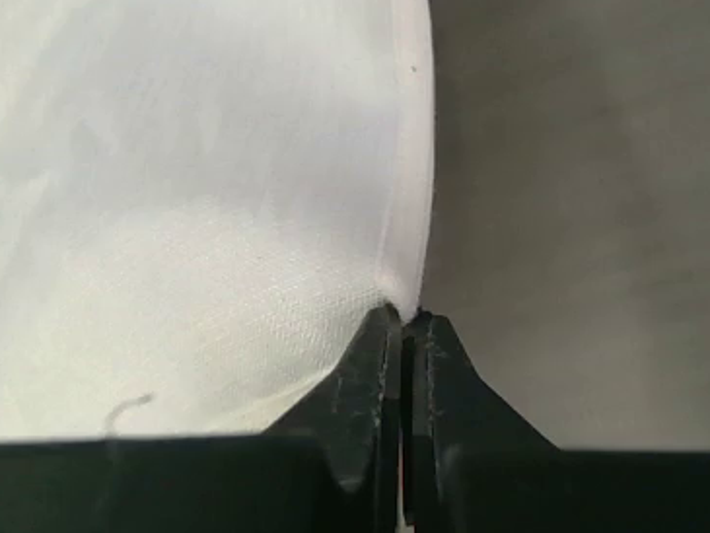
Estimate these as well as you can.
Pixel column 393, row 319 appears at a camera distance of 14cm.
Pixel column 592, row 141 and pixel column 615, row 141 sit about 1cm from each other.
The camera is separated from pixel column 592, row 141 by 37cm.
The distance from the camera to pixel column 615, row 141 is 37cm.
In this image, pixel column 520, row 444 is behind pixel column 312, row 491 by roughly 4cm.
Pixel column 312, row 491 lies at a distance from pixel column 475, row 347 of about 35cm.
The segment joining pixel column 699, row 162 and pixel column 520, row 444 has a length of 31cm.
